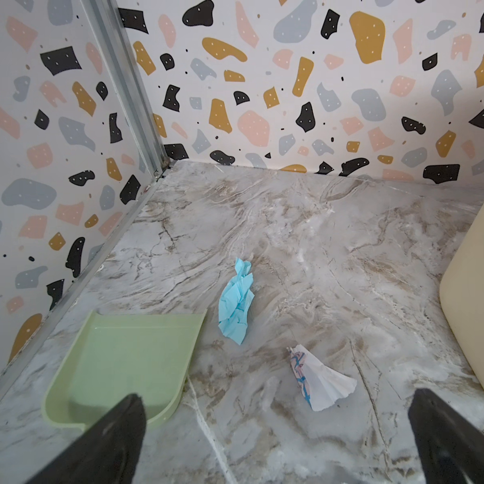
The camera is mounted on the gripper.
<question>In a sideways sweep starting at the far right edge of the camera view, does the gripper line up with the pale green dustpan after or before its current spot?</question>
<answer>after</answer>
<question>If you pull the pale green dustpan toward the centre of the photo, on which side of it are you, right or left?</question>
<answer>right</answer>
